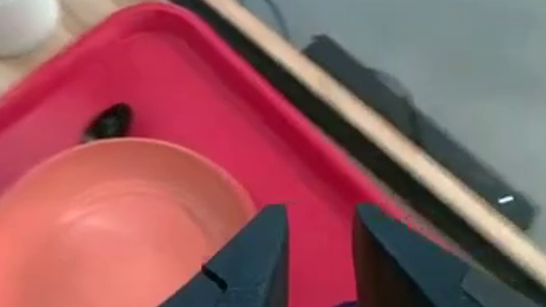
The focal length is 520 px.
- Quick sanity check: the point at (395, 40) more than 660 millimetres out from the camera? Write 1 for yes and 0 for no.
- 1
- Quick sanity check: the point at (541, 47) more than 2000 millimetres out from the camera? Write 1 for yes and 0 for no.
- 0
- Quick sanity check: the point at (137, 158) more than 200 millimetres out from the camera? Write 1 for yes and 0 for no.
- 1
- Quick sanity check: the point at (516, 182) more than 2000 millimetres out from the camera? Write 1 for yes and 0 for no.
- 0
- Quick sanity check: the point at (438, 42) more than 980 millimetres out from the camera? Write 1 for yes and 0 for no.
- 1
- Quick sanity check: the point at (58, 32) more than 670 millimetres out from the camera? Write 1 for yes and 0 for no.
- 0
